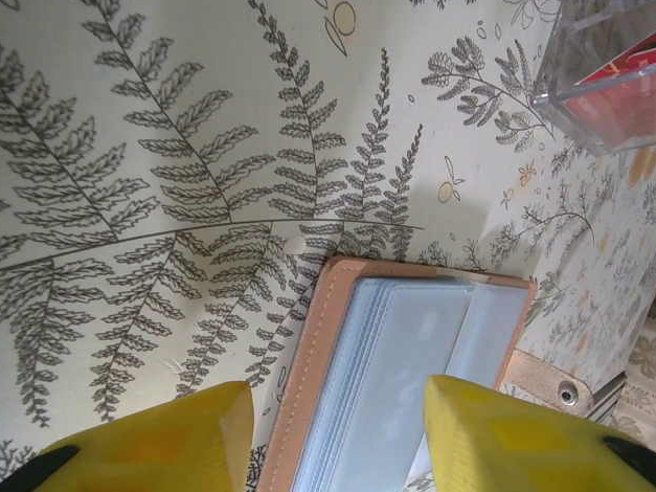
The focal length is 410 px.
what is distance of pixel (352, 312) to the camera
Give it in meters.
0.120 m
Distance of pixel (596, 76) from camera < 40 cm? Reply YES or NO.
YES
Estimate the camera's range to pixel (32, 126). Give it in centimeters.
6.7 cm
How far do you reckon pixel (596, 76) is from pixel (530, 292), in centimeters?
10.9 cm
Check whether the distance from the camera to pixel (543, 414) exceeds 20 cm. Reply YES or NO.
NO
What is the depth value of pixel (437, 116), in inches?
5.3 in
